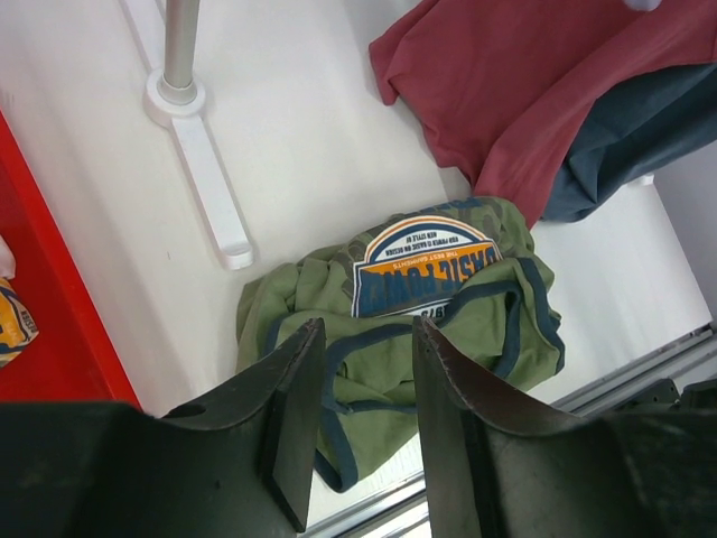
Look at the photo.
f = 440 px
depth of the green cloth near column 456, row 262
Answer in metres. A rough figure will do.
0.46
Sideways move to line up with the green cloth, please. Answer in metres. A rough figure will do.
right by 0.09
